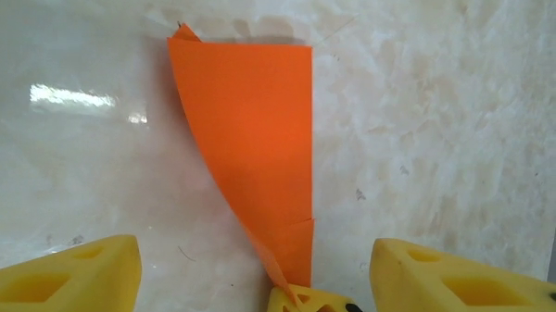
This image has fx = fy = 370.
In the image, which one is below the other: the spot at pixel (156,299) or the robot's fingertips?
the spot at pixel (156,299)
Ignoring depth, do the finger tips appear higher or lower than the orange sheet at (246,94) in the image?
lower
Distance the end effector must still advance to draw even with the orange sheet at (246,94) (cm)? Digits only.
9.4
